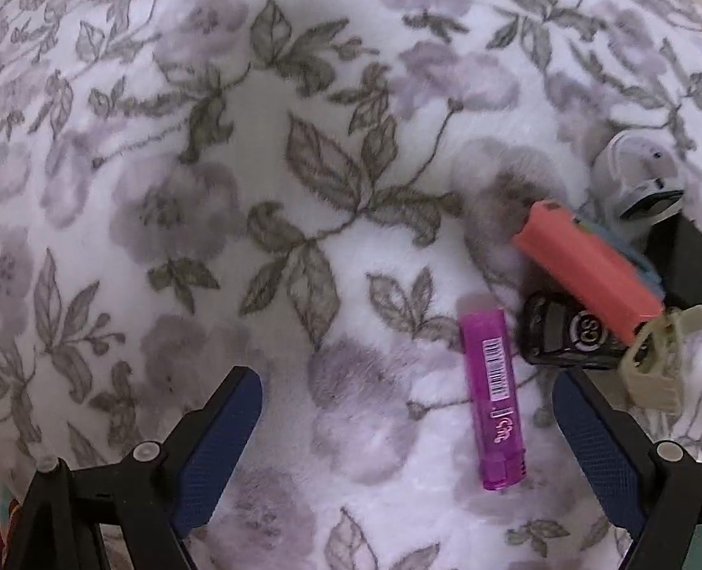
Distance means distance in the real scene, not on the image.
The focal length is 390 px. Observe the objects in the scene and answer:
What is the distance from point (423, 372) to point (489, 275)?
0.171ft

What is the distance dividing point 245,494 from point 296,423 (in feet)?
0.14

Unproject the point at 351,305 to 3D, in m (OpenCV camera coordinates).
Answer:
(0.000, 0.009, 0.164)

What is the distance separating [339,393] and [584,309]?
0.11 metres

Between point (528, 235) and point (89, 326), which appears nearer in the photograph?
point (528, 235)

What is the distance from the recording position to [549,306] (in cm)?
14.5

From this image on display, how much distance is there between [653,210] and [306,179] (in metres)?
0.18

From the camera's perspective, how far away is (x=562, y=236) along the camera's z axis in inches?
5.24

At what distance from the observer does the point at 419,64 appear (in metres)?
0.18

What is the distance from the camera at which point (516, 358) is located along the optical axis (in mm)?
160

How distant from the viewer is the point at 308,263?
0.546ft

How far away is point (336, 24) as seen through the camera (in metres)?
0.18

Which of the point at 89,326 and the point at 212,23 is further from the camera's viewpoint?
the point at 212,23

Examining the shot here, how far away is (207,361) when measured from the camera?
0.16 metres

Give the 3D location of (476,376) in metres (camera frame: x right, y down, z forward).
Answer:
(0.051, 0.039, 0.152)

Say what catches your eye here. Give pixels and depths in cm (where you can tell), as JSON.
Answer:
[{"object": "round logo", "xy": [589, 332], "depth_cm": 13.6}, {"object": "purple tube", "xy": [495, 400], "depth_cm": 14.8}, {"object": "beige clip", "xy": [653, 368]}, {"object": "floral blanket", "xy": [279, 147], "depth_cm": 17.4}, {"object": "black box", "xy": [682, 268], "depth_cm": 13.6}, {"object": "coral bar", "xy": [586, 263], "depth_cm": 12.6}]

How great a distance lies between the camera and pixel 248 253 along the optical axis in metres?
0.17

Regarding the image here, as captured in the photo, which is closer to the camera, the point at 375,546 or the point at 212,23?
the point at 375,546
